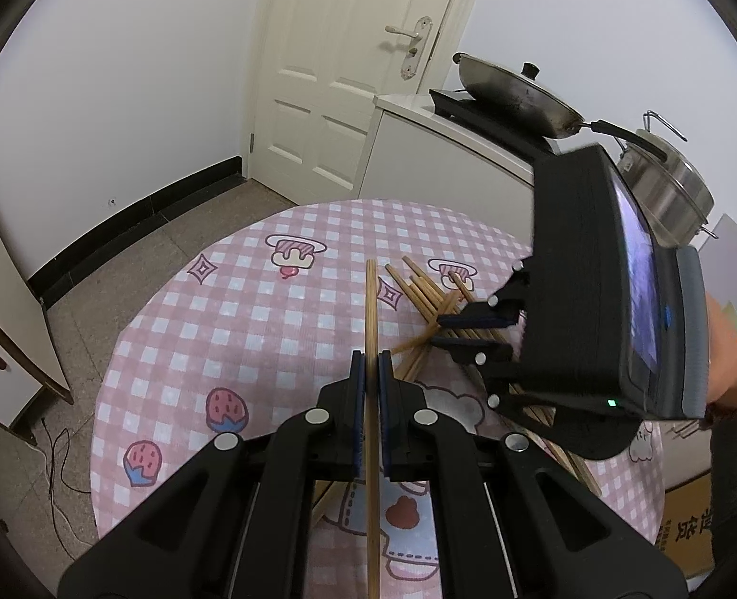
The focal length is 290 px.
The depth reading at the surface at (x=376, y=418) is 11.4cm.
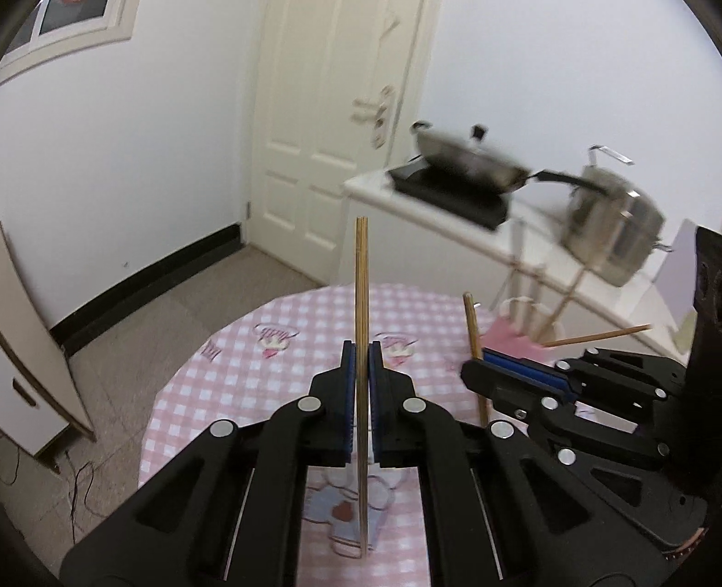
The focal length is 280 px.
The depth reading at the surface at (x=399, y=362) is 33.4cm.
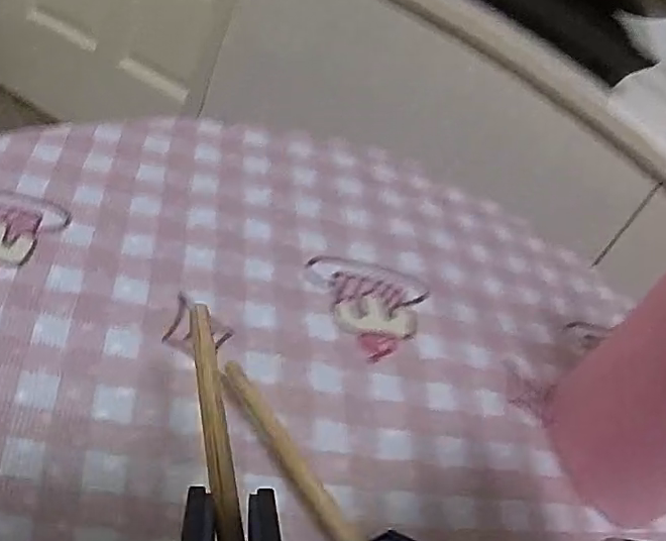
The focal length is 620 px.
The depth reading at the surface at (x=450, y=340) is 26.1cm.
